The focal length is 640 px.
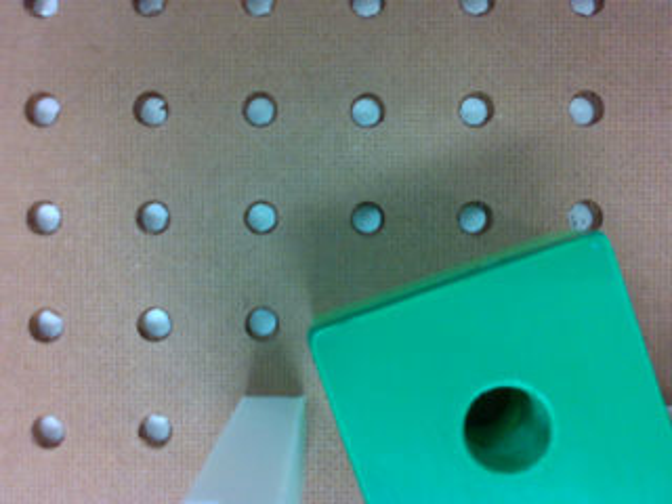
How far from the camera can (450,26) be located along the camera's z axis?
5.91 inches

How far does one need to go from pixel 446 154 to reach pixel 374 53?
0.03 meters

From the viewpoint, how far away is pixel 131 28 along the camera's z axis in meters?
0.15

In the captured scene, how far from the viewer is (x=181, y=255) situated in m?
0.15

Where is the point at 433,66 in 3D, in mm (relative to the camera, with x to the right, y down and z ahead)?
(22, -43, 150)

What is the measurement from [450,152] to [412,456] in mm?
70

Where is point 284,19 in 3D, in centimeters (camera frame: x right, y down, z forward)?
(-1.2, -5.3, 15.0)

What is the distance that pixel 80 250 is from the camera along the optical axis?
0.15 meters

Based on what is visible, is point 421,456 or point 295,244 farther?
point 295,244

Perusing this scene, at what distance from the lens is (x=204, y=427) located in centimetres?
15.3

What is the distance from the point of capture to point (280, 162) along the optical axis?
151 mm

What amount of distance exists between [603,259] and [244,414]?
0.08m

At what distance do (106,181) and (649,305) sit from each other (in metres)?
0.13

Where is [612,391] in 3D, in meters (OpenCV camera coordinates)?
(0.051, 0.026, 0.121)

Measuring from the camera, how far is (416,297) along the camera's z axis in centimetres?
12.2

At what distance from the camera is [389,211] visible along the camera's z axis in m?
0.15

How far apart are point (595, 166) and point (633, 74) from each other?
0.075 feet

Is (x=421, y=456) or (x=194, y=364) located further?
(x=194, y=364)

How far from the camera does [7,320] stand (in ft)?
0.50
